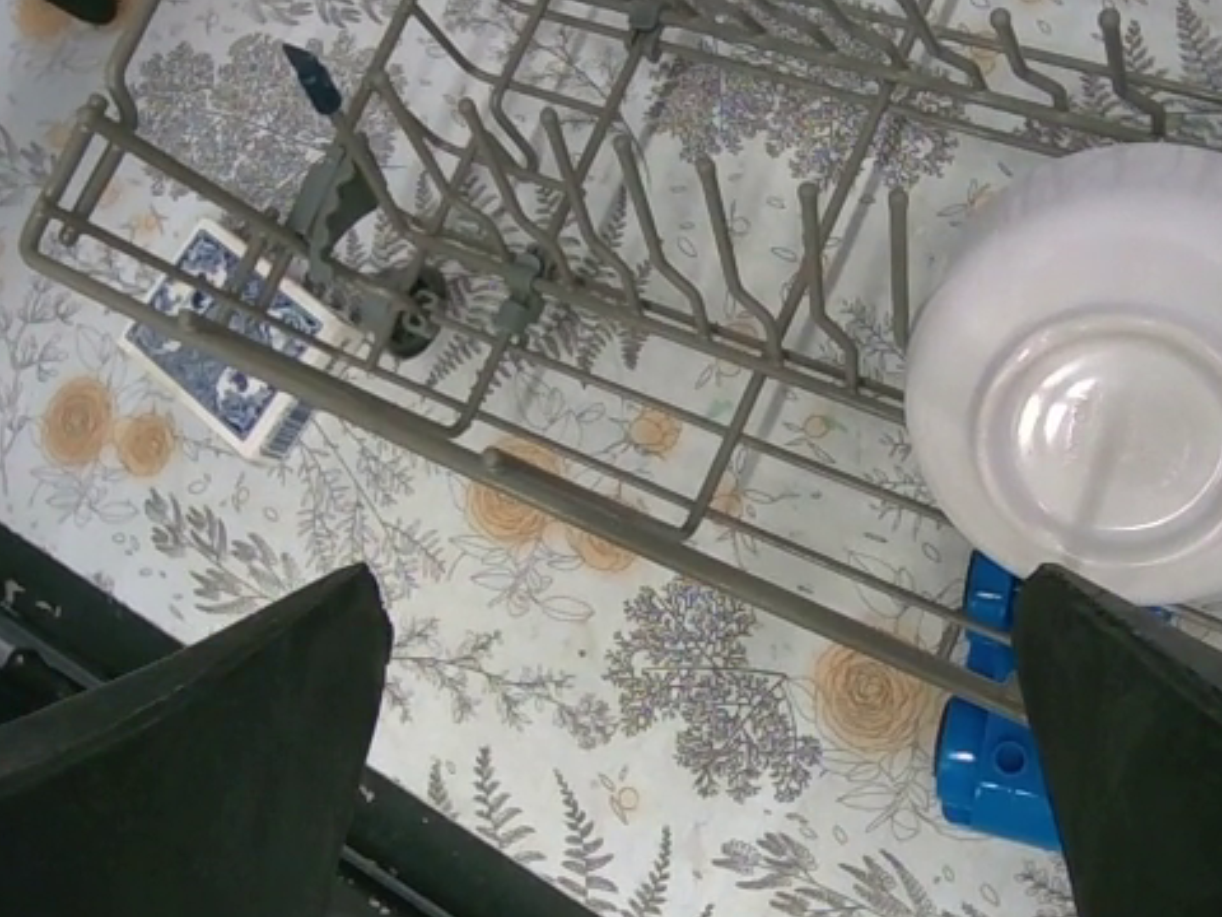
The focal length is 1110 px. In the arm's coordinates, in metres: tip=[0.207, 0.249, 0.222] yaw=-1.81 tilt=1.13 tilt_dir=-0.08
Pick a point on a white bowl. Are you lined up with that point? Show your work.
White bowl: pixel (1146, 340)
Where the gripper would land, going straight down: (920, 657)
Offset right in the image: about 0.066 m
Offset up in the image: about 0.057 m
Image right, in the arm's axes = (cos(yaw), sin(yaw)) = (cos(-1.81), sin(-1.81)) = (-0.237, -0.972)
Image up, in the arm's axes = (-sin(yaw), cos(yaw)) = (0.972, -0.237)
Move = offset right * image right + offset up * image up = 0.066 * (-0.237, -0.972) + 0.057 * (0.972, -0.237) = (0.040, -0.078) m
Goal = tip + move = (0.207, 0.249) + (0.040, -0.078) = (0.247, 0.171) m
Length of the move = sqrt(0.040^2 + (-0.078)^2) = 0.088 m
Lined up (within 0.02 m)? 0.088 >= 0.02, so no
